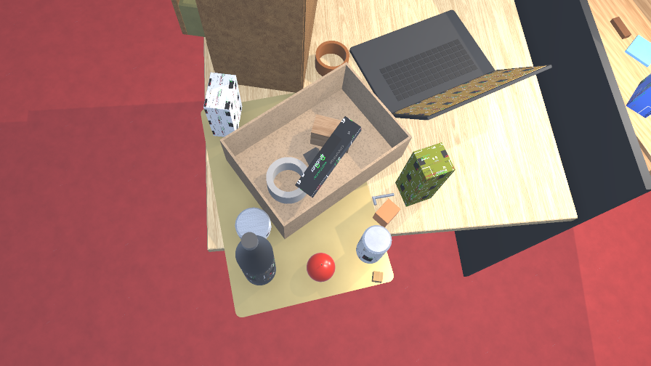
nearer to lens (the box @ <223, 104> / the laptop @ <431, 68>): box
the bottle @ <256, 258> camera depth (m): 0.92
est. distance the box @ <223, 104> to the bottle @ <256, 258> (m): 0.40
how much farther the surface at <108, 338> is than the surface at <262, 72> (m): 0.65
nearest to cam (the surface at <253, 131>|the surface at <463, 20>): surface at <253, 131>
Distance (the surface at <289, 64>, the laptop @ <431, 68>) (m): 0.43
the surface at <289, 64> camera distance (m): 1.18
